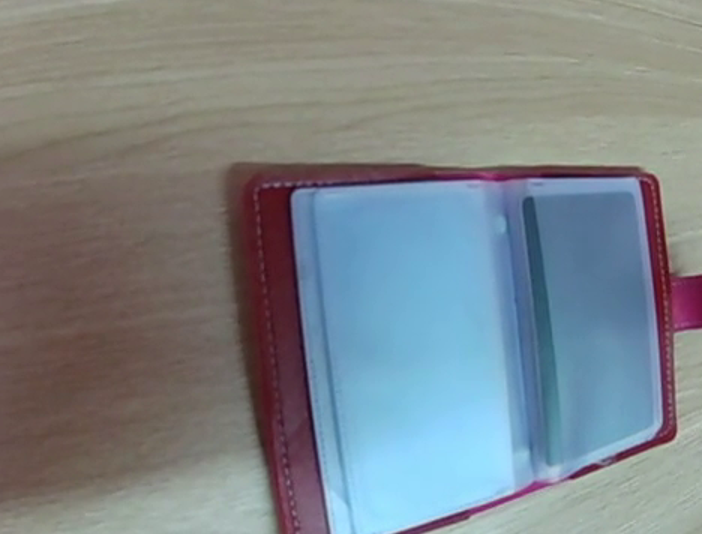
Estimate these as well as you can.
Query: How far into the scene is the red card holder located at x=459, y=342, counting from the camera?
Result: 17.6 cm
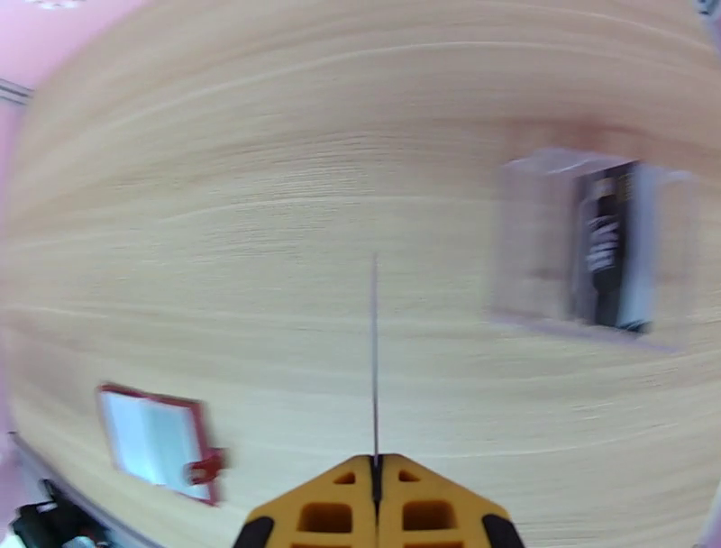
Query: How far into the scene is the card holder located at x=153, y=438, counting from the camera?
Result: 29.6 cm
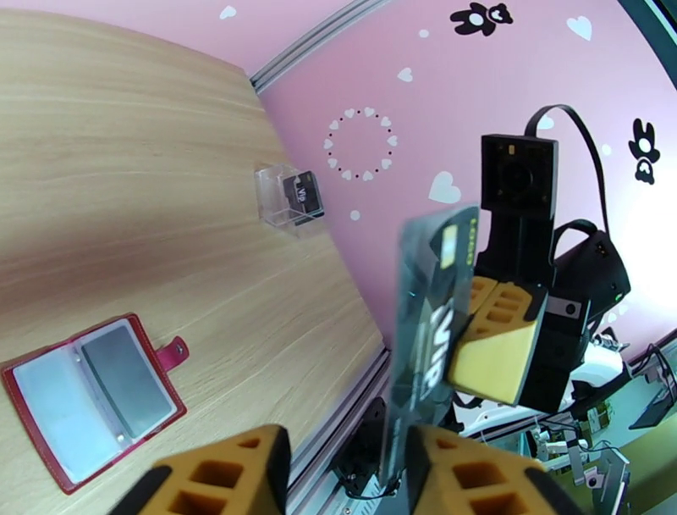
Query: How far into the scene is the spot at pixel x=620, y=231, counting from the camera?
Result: 56.0 cm
